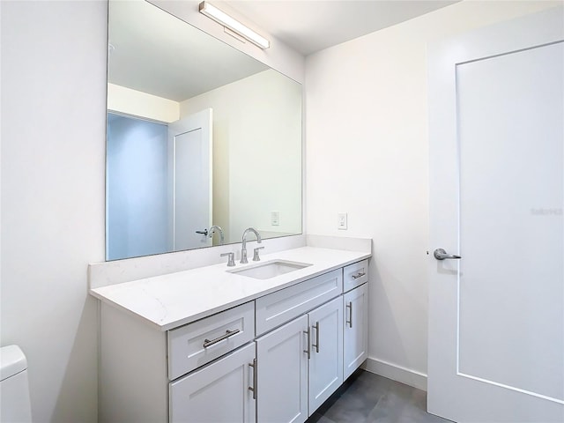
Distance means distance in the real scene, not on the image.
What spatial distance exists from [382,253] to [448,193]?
2.04 ft

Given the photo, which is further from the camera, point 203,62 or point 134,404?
point 203,62

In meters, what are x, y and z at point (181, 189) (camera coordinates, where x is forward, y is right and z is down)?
(1.62, -0.55, -0.12)

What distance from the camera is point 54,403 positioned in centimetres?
119

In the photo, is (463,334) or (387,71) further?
(387,71)

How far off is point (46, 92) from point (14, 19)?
0.25 meters

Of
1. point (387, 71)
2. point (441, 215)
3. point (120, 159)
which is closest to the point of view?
point (120, 159)

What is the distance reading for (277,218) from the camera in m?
2.26

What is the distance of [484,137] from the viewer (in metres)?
1.53

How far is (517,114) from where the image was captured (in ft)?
4.78

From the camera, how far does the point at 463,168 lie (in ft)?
5.20

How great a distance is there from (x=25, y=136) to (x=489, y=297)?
86.4 inches

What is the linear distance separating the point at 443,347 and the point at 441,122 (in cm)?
124

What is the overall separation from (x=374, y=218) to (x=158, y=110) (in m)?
1.51

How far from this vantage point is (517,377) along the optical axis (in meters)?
1.47

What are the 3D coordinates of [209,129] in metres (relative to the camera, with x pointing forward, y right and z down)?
(1.80, -0.44, -0.50)

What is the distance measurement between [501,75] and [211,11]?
1.56m

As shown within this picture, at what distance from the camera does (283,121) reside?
7.59 feet

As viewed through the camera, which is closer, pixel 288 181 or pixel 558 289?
pixel 558 289

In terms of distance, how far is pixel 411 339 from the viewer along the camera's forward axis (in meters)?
1.94

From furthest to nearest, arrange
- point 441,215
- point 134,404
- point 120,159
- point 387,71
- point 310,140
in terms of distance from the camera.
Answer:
point 310,140 → point 387,71 → point 441,215 → point 120,159 → point 134,404

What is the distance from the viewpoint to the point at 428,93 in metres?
1.66

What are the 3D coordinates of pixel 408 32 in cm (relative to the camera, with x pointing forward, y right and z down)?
(193, 82, -117)
